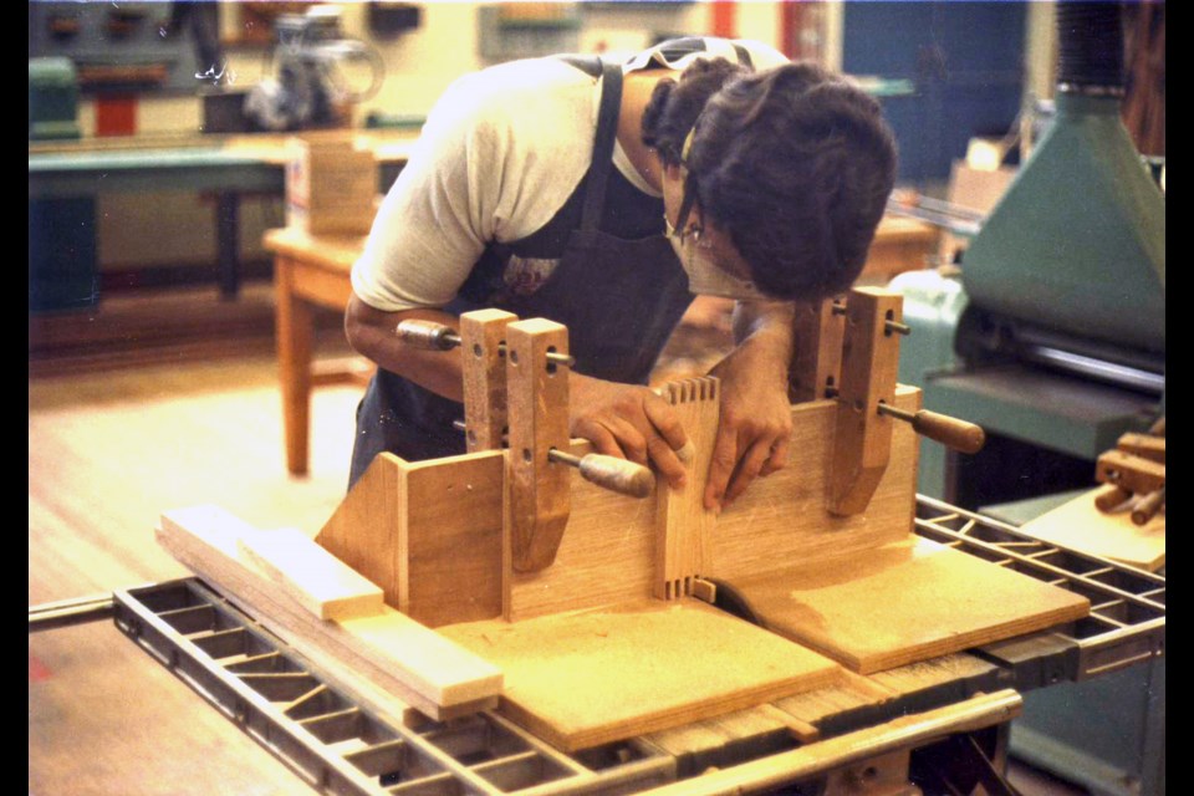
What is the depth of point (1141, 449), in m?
2.141
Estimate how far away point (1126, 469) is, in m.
2.104
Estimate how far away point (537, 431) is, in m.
1.268
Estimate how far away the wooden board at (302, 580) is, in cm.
130.1
